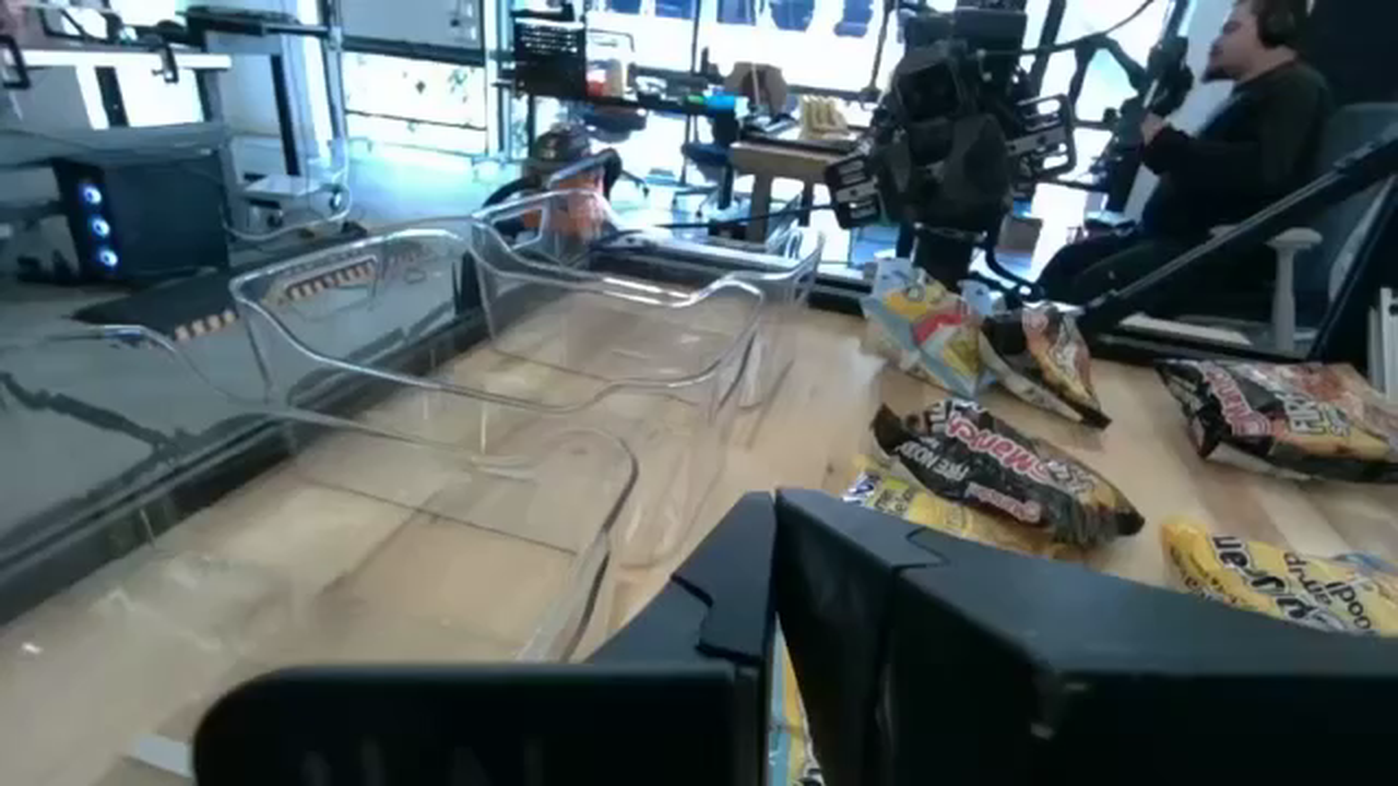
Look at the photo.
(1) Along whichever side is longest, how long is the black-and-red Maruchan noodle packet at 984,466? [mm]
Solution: The longest measurement of the black-and-red Maruchan noodle packet at 984,466 is around 148 millimeters.
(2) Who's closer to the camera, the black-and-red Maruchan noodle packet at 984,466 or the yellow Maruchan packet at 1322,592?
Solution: From the camera's viewpoint, the closer of the black-and-red Maruchan noodle packet at 984,466 and the yellow Maruchan packet at 1322,592 is the yellow Maruchan packet.
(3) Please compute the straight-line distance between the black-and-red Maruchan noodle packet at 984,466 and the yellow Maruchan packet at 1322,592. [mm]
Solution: distance from the black-and-red Maruchan noodle packet at 984,466 to the yellow Maruchan packet at 1322,592 is roughly 153 millimeters
